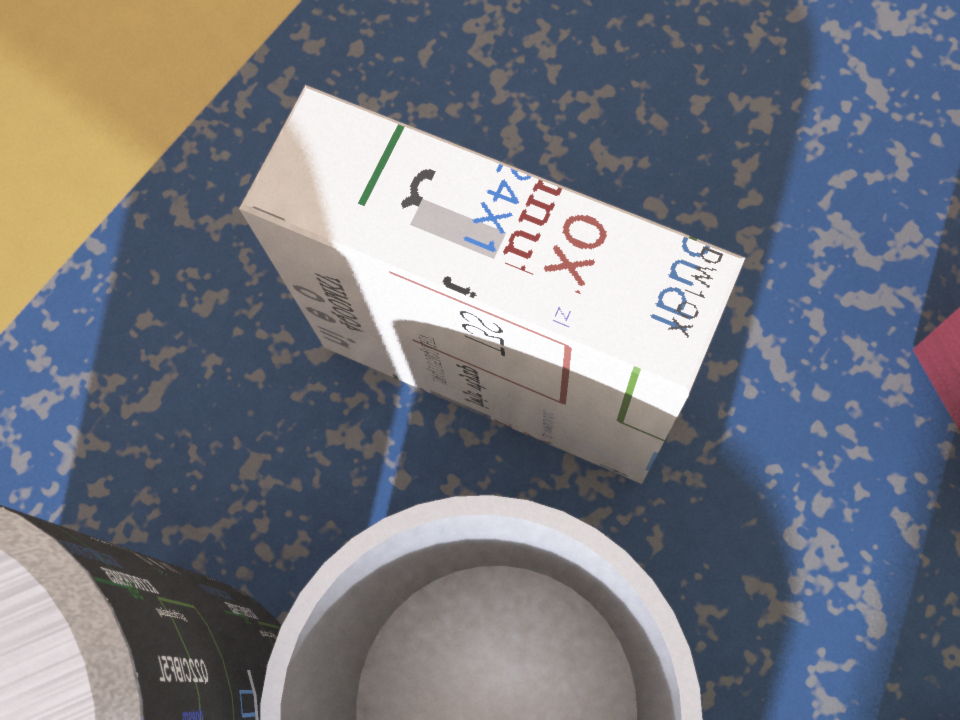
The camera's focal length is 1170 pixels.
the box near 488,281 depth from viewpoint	18.8 cm
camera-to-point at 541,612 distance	25.2 cm
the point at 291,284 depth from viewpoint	22.9 cm
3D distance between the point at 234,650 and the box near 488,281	7.4 cm
